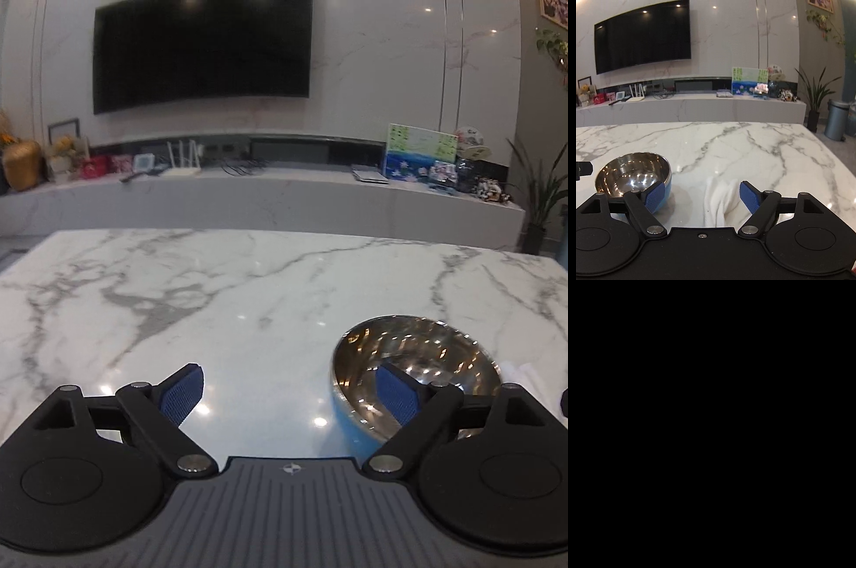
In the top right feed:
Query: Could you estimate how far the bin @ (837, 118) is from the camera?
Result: 136 cm
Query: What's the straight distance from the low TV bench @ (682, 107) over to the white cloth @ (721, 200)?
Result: 135 cm
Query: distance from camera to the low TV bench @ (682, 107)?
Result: 152 cm
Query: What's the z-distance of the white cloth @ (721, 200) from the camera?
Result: 28 cm
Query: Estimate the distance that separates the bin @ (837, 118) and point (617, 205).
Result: 189 cm
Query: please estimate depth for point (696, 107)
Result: 152 cm
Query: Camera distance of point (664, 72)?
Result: 160 cm
